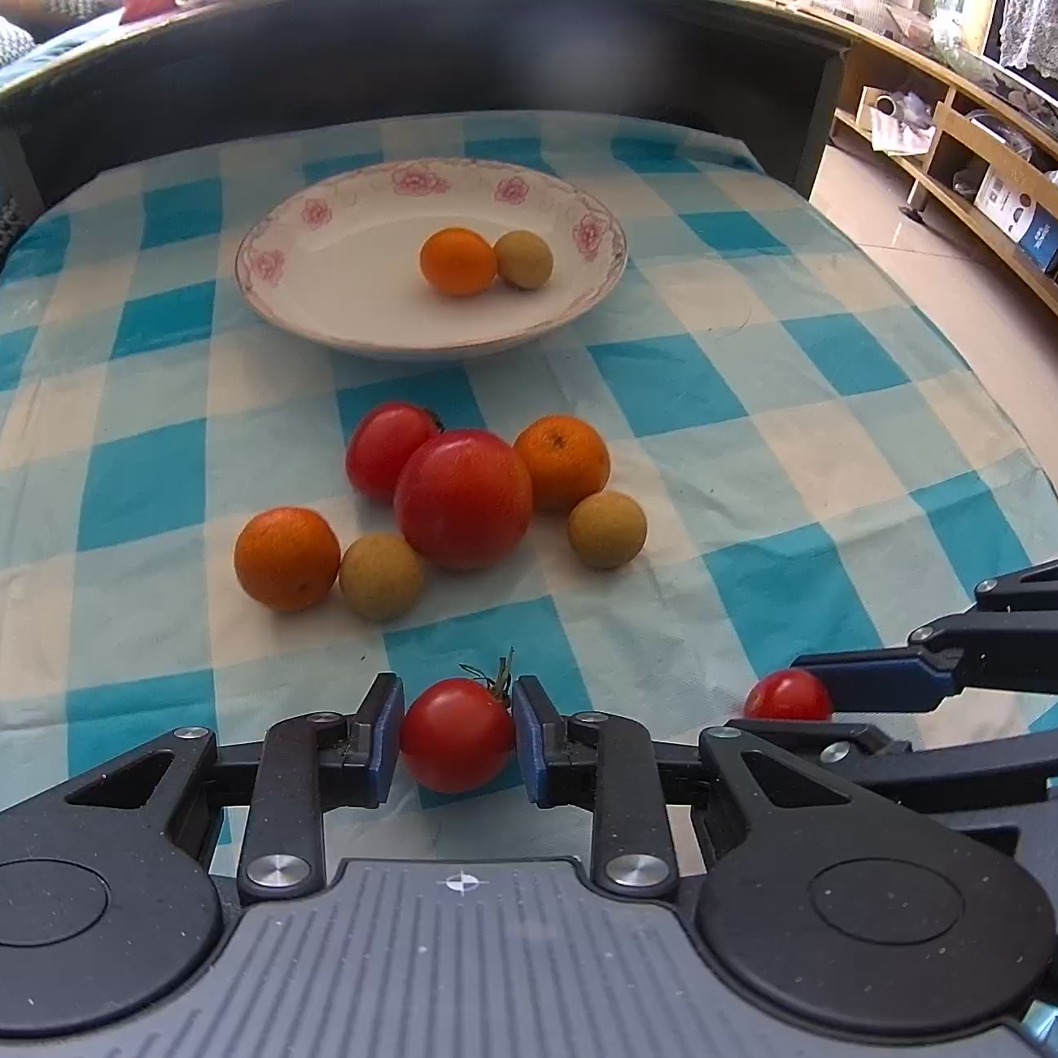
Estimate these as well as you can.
Which horizontal direction does the smaller tomato at (790,692) take toward the big tomato at (465,487) in this image, right or left?
A) left
B) right

A

Is the gripper opening of 3 cm too narrow to fit around the big tomato at (465,487)?
A) No
B) Yes

B

As the image shows it, is the flowered white plate at (330,266) left or right of the smaller tomato at (790,692)?
A) right
B) left

B

In the image, going from the smaller tomato at (790,692) to the big tomato at (465,487), is the direction up or down?
A) down
B) up

B

Look at the smaller tomato at (790,692). Is the flowered white plate at (330,266) closer to the camera than that, or farther?
A) farther
B) closer

A

